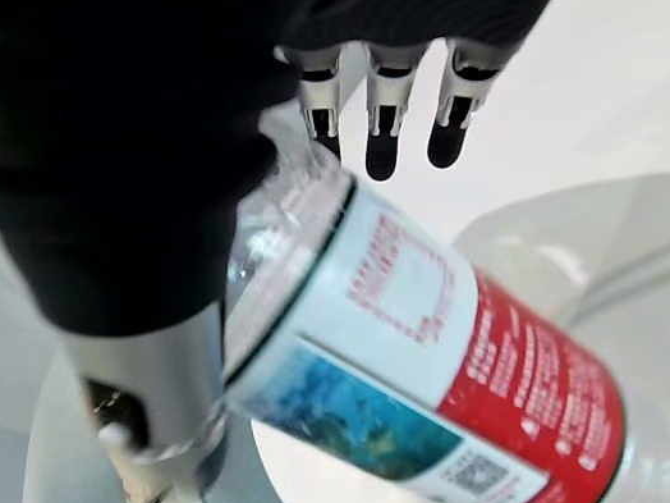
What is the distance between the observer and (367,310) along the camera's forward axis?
73mm

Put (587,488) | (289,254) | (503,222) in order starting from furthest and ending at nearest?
(503,222), (587,488), (289,254)

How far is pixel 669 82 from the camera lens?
7.54 inches

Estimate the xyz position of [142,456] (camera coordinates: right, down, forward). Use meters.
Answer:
(-0.033, 0.035, 0.066)

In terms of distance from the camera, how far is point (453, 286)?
0.276 ft

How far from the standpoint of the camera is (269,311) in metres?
0.068

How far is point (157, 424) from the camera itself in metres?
0.064

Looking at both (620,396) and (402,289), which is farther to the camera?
(620,396)

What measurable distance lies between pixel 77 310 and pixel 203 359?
0.022 m

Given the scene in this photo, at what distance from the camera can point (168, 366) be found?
0.059 metres

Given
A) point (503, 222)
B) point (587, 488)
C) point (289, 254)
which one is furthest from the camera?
point (503, 222)

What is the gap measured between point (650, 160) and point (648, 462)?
0.123m

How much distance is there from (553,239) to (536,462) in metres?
0.138

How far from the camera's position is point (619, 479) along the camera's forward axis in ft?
0.336

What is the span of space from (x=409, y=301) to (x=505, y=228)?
0.167 metres

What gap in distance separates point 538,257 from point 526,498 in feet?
0.441

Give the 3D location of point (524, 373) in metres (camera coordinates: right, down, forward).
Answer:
(0.040, 0.026, 0.089)

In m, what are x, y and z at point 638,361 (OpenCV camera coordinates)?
(0.108, 0.039, 0.151)

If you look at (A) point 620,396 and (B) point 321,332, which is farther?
(A) point 620,396

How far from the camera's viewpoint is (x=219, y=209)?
0.179ft

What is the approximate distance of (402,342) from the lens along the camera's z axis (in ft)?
0.248
